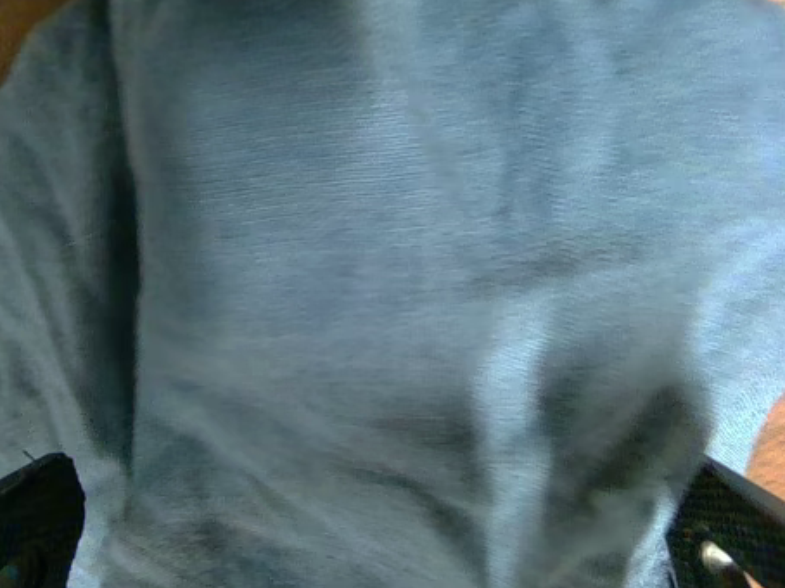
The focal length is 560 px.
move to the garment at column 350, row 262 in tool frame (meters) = 0.00 right, 0.03 up, 0.02 forward
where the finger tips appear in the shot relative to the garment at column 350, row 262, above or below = below
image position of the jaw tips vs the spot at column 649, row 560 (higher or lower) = higher
